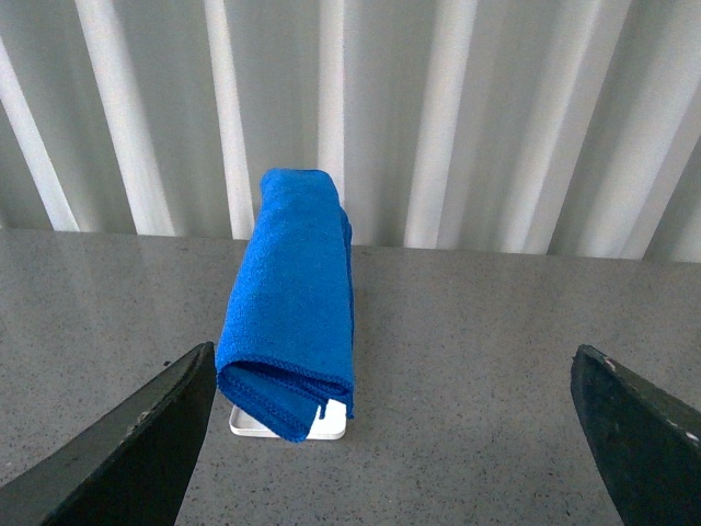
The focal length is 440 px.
(1) For this image, determine the depth of the towel. Use centimeters. Leave out the unit.
Solution: 32.4
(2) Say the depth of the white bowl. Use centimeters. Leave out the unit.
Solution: Not in frame
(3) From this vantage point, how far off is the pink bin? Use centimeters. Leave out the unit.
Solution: Not in the image
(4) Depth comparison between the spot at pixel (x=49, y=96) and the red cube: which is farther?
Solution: Can't see any red cube
